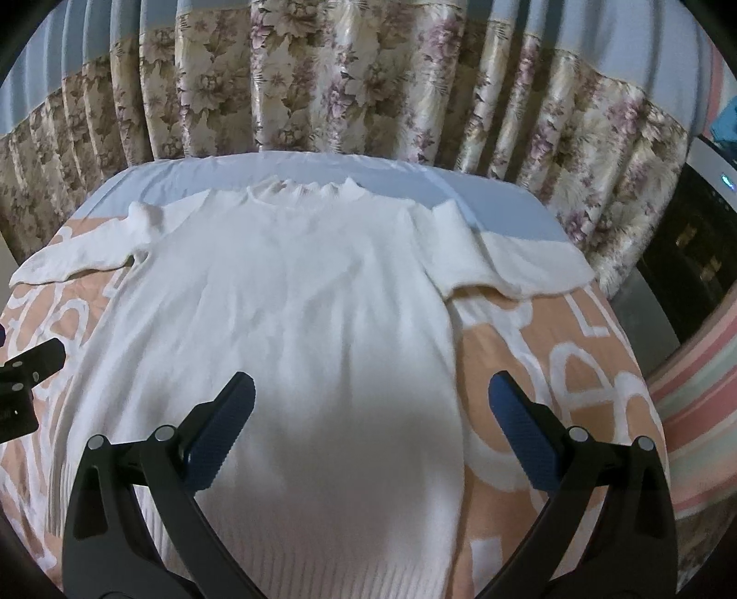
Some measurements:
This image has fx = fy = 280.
Depth-wise, the spot at pixel (533, 273) exceeds the spot at pixel (427, 377) by 0.127 m.
From where the picture was taken, the spot at pixel (305, 60) is about 0.547 m away.
The distance from the camera to the spot at pixel (487, 230) minus the distance to the spot at pixel (231, 370) comes out to 0.204 m.
The distance separating the spot at pixel (533, 273) and the spot at pixel (487, 230) is roughly 0.103 m.
The image puts the spot at pixel (476, 438) at a depth of 0.190 m.
